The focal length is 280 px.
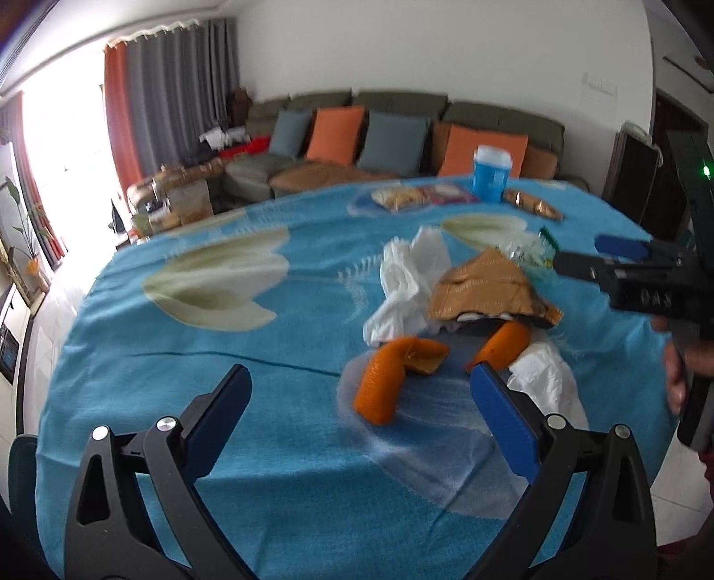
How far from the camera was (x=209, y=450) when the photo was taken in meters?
0.067

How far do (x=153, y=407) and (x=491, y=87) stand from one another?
1.910 metres

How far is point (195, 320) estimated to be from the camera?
183 mm

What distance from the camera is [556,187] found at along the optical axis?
46.4 centimetres

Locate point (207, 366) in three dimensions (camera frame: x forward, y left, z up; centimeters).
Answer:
(15.3, 9.9, -5.1)

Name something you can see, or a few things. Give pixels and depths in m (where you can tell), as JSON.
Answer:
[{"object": "dark bin", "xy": [22, 482]}, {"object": "torn gold snack bag", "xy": [487, 290], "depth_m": 0.169}]

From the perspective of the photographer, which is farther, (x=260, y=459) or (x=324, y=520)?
(x=260, y=459)

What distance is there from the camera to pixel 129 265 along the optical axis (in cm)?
24.5

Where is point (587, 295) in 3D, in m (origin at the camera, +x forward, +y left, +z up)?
(0.202, -0.224, -0.007)

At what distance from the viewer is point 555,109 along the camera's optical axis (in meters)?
1.004

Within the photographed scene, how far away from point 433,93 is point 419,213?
5.310ft

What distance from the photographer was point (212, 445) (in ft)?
0.228

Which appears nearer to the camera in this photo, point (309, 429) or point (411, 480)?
point (411, 480)

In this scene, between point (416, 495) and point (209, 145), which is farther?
point (209, 145)

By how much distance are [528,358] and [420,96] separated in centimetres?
179.3

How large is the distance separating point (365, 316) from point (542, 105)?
172.0 cm

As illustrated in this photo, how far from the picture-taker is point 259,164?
176.5 centimetres

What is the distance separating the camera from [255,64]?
2.307m
